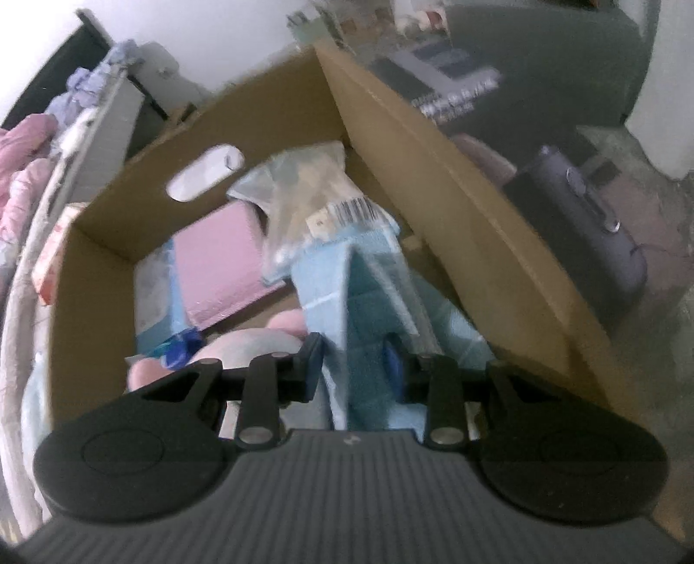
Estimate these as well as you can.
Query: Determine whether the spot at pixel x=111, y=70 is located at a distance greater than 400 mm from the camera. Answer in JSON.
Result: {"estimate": true}
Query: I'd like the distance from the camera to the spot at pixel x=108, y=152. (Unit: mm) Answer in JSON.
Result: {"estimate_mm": 887}
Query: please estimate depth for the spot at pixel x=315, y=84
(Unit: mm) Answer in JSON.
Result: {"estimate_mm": 225}
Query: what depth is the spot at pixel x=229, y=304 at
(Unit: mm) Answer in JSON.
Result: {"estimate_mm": 214}
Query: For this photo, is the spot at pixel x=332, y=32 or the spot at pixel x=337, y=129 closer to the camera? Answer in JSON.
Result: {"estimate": "spot at pixel x=337, y=129"}
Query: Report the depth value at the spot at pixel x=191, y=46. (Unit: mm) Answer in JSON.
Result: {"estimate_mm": 1247}
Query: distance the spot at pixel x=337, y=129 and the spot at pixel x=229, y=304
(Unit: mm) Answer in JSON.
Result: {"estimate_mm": 167}
